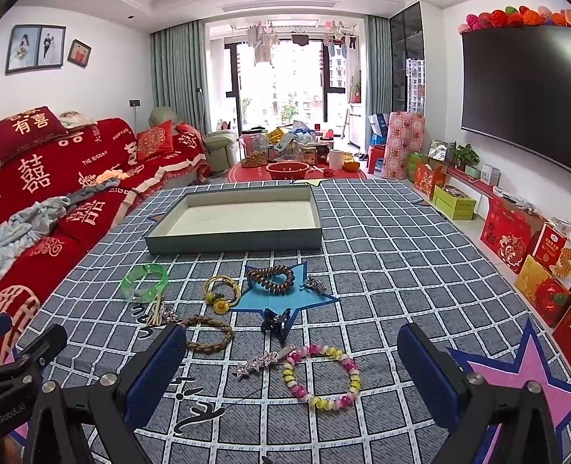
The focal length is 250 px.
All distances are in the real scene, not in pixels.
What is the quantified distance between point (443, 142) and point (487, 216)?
4.335ft

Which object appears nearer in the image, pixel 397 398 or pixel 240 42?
pixel 397 398

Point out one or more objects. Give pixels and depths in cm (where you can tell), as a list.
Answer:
- pink-and-yellow bead bracelet (321, 377)
- yellow flower tie (220, 296)
- star-studded hair clip (258, 362): 20.4 cm
- brown coiled tie (271, 281)
- shallow grey tray (232, 243): 37.3 cm

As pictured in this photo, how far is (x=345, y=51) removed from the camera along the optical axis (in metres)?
3.752

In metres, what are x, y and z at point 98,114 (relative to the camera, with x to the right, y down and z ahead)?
(-1.867, -1.240, 1.785)

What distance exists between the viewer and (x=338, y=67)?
402.2cm

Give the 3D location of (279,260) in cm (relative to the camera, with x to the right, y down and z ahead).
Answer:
(-0.8, 4.1, 35.7)

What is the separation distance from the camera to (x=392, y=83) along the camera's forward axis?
288.5 centimetres

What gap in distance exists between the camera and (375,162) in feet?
9.107

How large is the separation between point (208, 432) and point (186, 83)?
12.580ft

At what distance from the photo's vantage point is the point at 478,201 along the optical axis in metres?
1.588

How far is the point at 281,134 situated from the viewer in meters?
1.742

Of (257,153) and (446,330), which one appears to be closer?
(446,330)

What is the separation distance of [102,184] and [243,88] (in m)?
3.938

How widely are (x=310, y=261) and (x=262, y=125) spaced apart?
4.822m

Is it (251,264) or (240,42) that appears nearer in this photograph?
(251,264)

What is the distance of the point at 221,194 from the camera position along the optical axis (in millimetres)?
552

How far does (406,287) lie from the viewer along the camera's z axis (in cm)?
28.9
